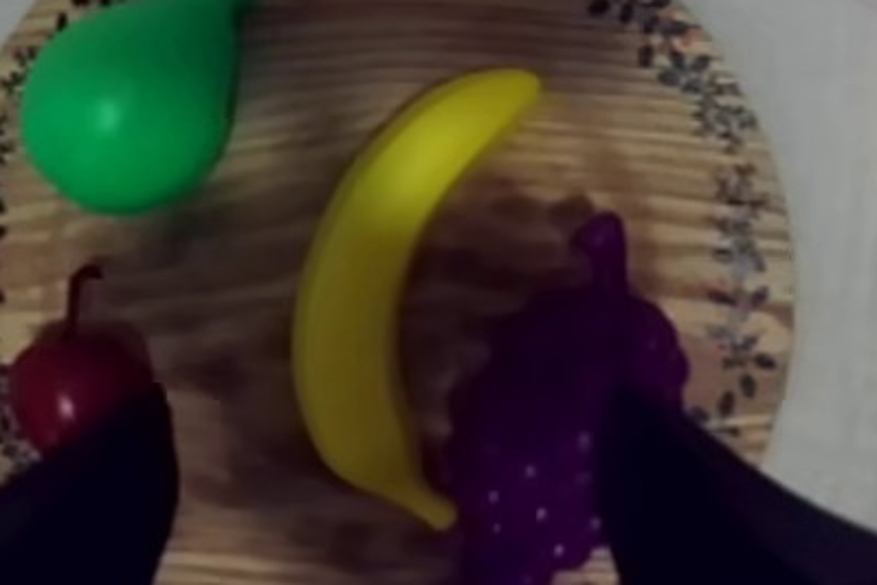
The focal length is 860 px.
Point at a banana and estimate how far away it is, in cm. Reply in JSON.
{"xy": [383, 278], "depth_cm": 25.1}
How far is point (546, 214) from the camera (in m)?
0.279
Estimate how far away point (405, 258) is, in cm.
25.2
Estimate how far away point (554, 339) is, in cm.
23.8
